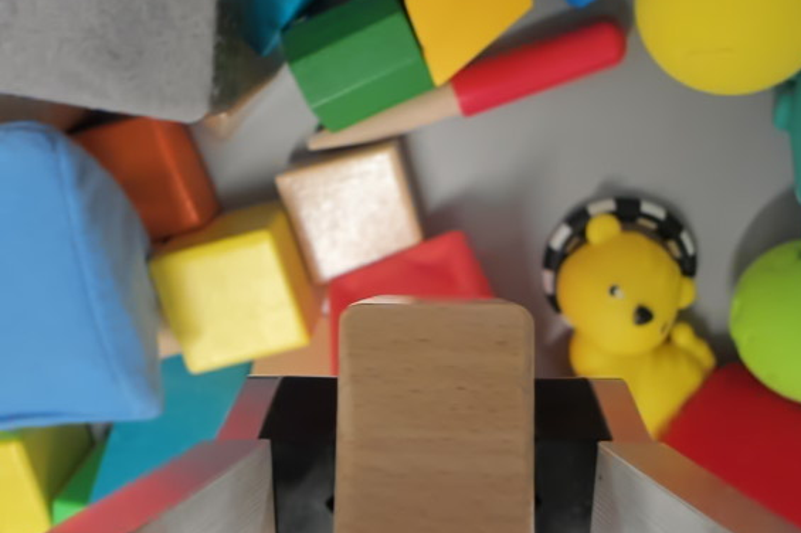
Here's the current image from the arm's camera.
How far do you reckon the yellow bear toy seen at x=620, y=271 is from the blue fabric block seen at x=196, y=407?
The vector from the yellow bear toy seen at x=620, y=271 to the blue fabric block seen at x=196, y=407 has a length of 0.17m.
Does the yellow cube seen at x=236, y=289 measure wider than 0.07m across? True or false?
False
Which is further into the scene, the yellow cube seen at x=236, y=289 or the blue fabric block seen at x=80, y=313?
Between the yellow cube seen at x=236, y=289 and the blue fabric block seen at x=80, y=313, the greater distance from the camera belongs to the yellow cube.
